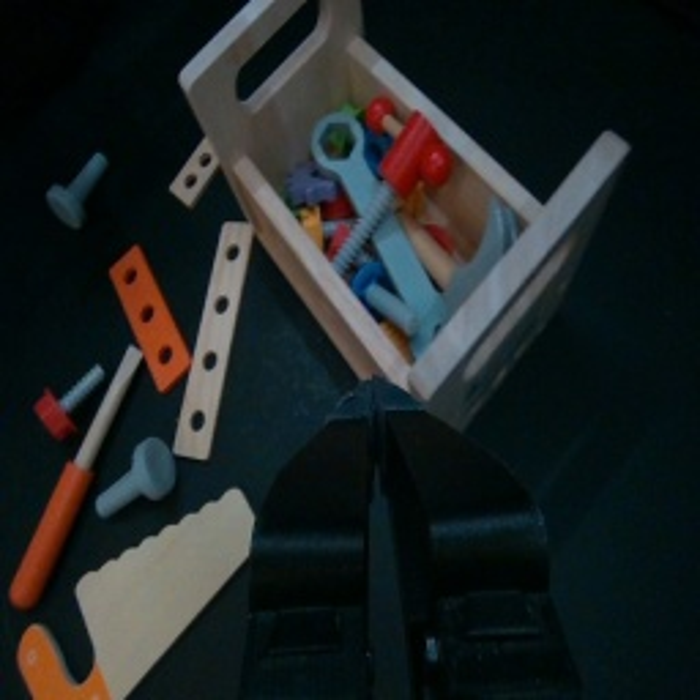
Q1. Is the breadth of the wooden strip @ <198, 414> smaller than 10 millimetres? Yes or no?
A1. no

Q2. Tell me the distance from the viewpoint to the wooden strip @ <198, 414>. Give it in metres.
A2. 0.33 metres or so.

